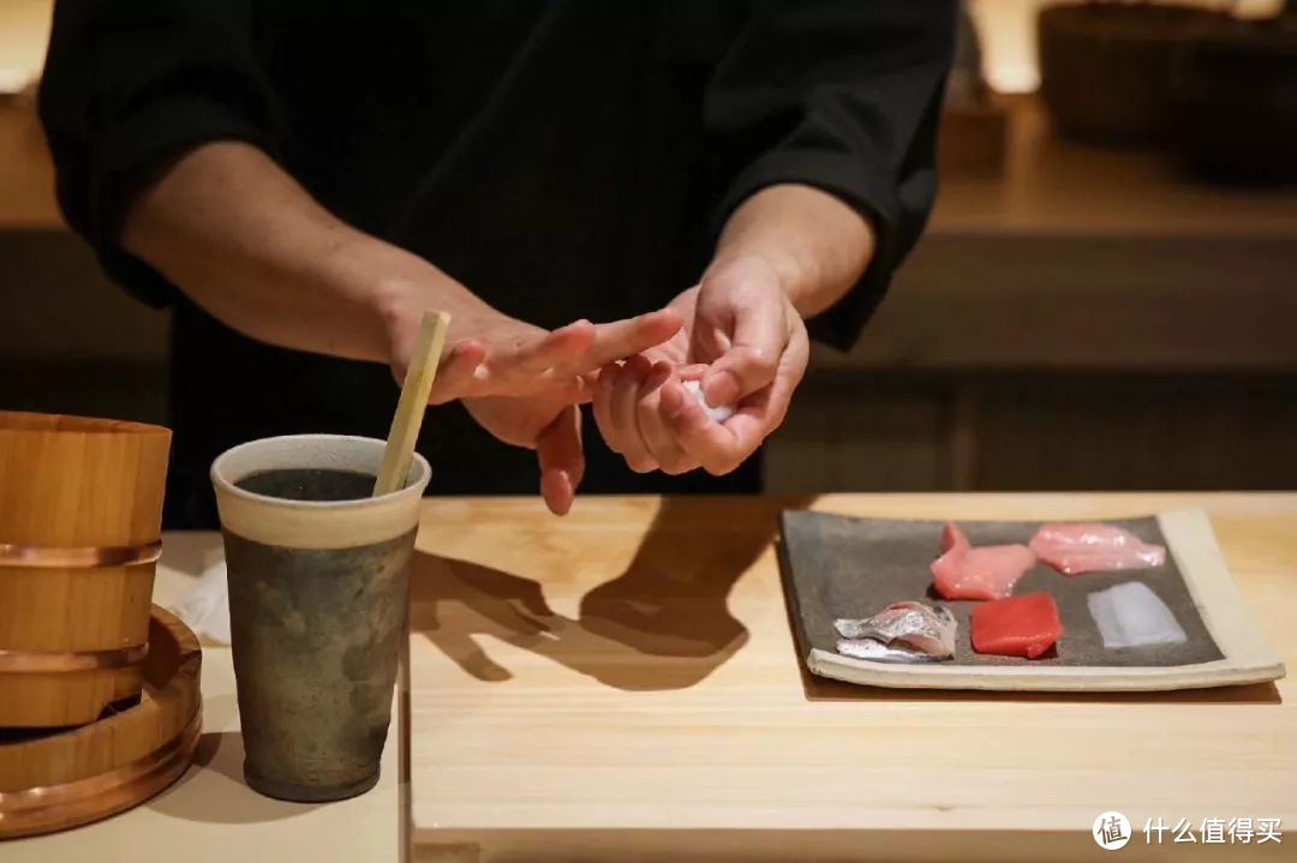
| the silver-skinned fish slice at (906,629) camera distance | 131 centimeters |
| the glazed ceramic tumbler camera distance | 116 centimeters |
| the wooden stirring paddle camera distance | 116 centimeters |
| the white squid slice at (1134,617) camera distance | 135 centimeters |
